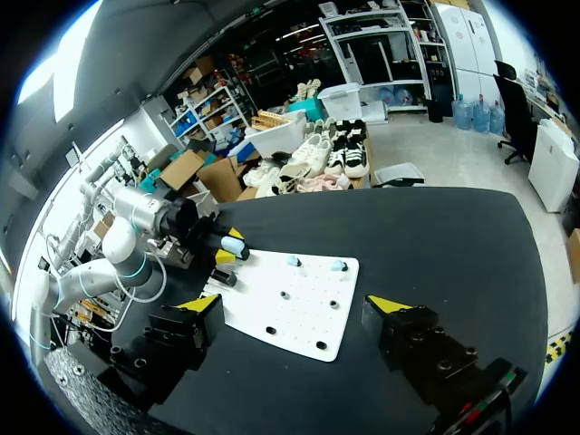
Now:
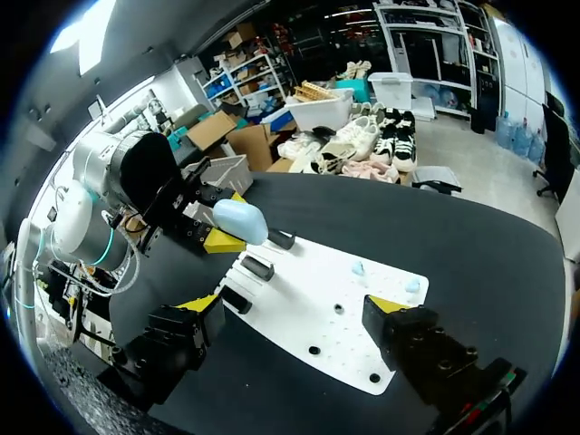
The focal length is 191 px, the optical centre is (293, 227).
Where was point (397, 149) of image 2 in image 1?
[347, 158]
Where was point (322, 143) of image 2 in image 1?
[280, 167]
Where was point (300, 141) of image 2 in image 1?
[262, 169]
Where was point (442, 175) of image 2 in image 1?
[405, 171]
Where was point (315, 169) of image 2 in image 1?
[276, 191]
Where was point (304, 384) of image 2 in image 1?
[269, 362]
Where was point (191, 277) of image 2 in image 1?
[178, 297]
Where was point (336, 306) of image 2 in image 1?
[282, 294]
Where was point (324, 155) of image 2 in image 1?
[282, 178]
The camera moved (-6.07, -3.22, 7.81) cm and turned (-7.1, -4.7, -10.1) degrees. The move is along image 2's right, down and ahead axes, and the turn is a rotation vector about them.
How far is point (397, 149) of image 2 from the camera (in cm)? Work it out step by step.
Same point in image 1: (347, 158)
Lens distortion: too large to triangulate
Estimated depth ≈ 66.7 cm
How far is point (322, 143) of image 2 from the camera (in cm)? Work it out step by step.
Same point in image 1: (280, 167)
Lens distortion: too large to triangulate
Estimated depth ≈ 89.1 cm
